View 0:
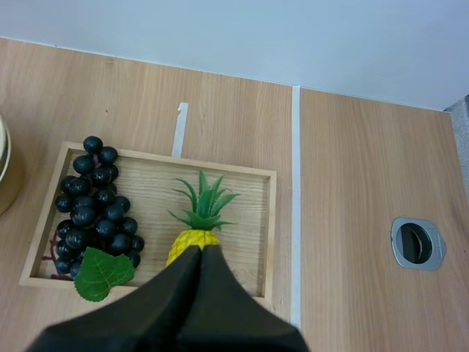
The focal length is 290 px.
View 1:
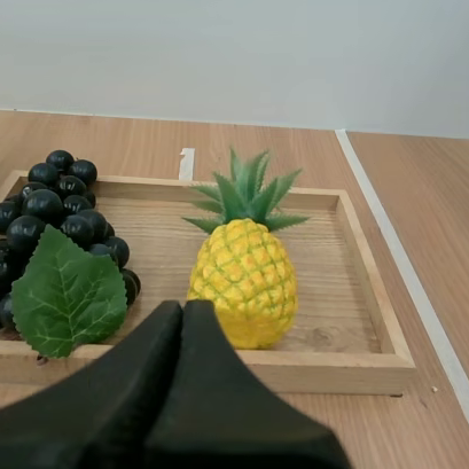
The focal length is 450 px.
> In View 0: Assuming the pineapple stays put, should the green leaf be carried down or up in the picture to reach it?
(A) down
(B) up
B
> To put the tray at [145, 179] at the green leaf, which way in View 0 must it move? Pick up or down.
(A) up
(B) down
B
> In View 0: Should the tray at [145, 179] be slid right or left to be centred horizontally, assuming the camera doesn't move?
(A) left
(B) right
B
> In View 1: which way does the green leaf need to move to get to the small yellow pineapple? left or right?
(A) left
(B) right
B
